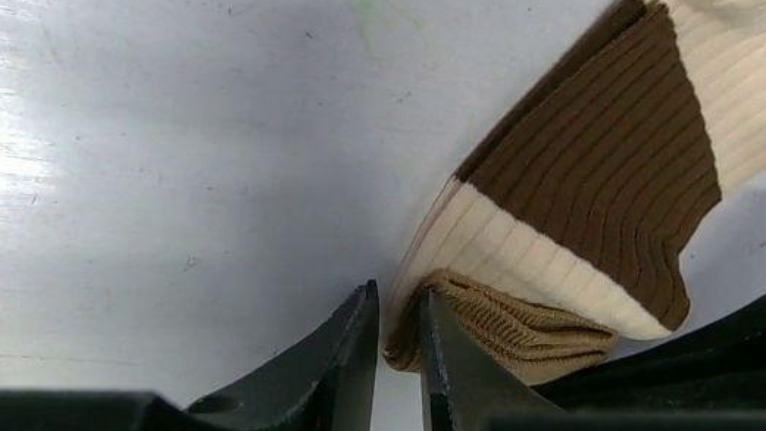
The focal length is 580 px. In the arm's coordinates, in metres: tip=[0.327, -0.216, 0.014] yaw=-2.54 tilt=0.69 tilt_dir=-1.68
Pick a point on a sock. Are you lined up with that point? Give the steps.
Sock: at (756, 38)
Where the gripper would land if lowered straight down: (390, 291)
Offset right in the image ≈ 0.112 m
Offset up in the image ≈ 0.063 m
Image right, in the arm's axes = (cos(yaw), sin(yaw)) = (cos(-2.54), sin(-2.54)) = (-0.824, -0.566)
Image up, in the arm's axes = (-sin(yaw), cos(yaw)) = (0.566, -0.824)
Move = offset right × image right + offset up × image up = 0.112 × (-0.824, -0.566) + 0.063 × (0.566, -0.824) = (-0.057, -0.115) m
New position = tip + move = (0.327, -0.216) + (-0.057, -0.115) = (0.270, -0.331) m
Length of the move = √((-0.057)² + (-0.115)²) = 0.128 m
Lined up (within 0.02 m)? 0.128 ≥ 0.02, so no
